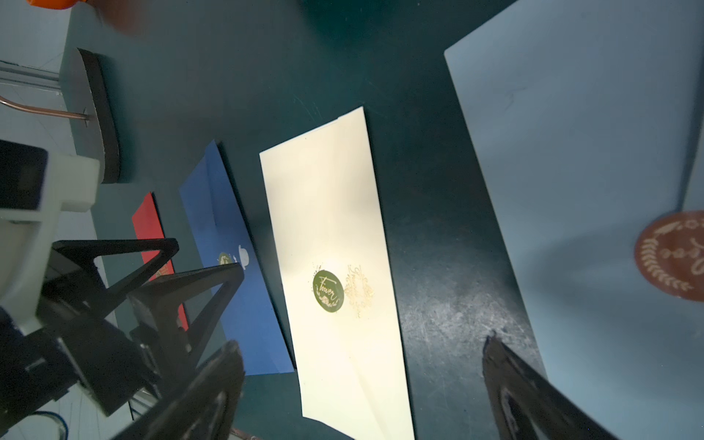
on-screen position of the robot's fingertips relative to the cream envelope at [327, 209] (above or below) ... Below
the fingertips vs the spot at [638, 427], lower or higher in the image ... Higher
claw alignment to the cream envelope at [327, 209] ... Left by 2.4 centimetres, up by 1.2 centimetres
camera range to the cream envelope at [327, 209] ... 17.9 centimetres
